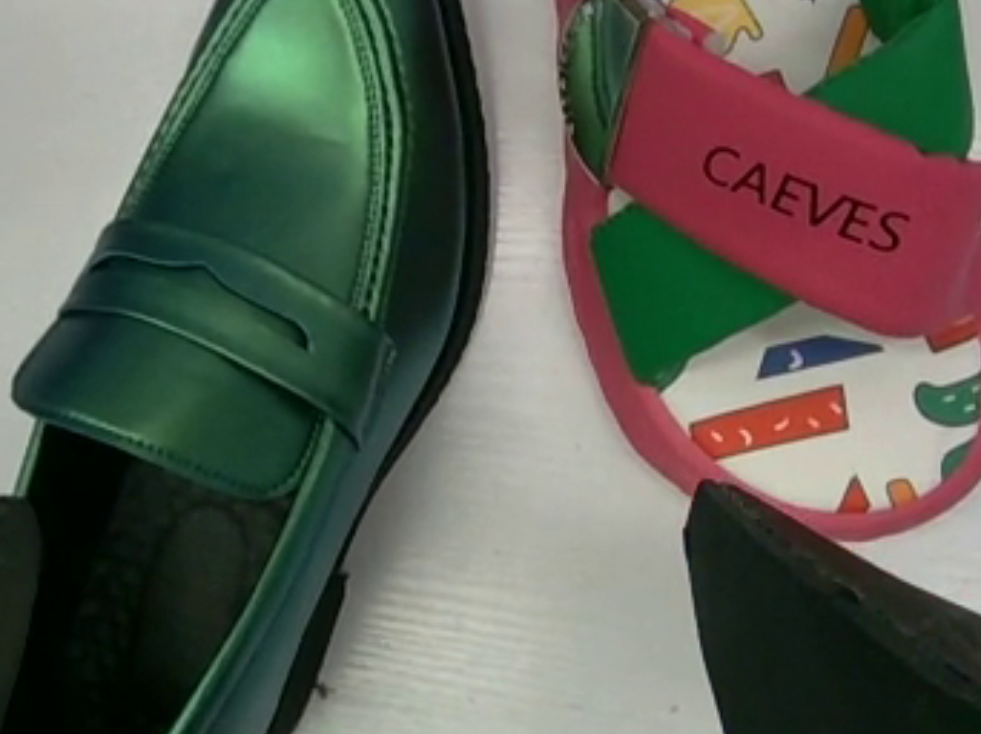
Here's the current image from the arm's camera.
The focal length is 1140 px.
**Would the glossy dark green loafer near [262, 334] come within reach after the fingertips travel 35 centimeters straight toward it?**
yes

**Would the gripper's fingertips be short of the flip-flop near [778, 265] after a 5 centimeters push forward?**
yes

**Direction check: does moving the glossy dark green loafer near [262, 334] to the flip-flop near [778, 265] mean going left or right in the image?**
right

